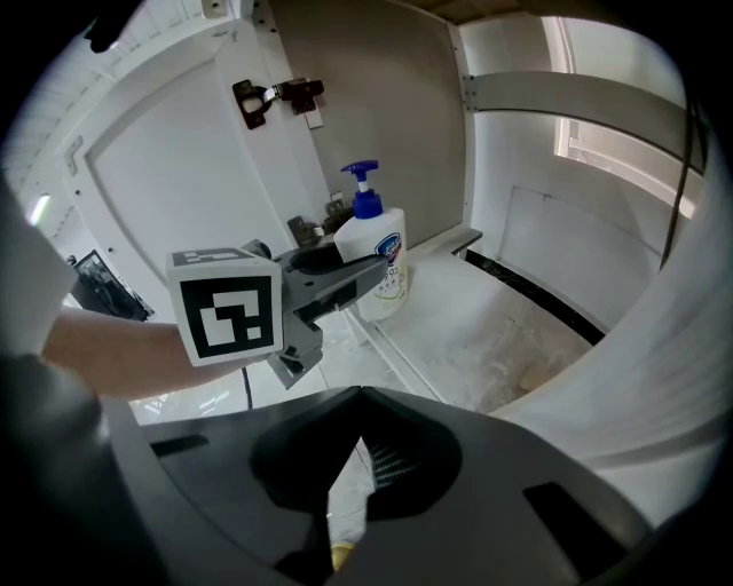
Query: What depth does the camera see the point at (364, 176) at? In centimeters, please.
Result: 15.3
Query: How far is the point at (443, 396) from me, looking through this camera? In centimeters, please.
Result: 16.5
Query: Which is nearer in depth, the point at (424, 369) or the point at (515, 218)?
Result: point at (424, 369)
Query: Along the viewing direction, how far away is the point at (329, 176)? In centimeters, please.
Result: 21.8
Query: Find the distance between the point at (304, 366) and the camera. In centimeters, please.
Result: 16.2
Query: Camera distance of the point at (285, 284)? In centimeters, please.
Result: 13.3
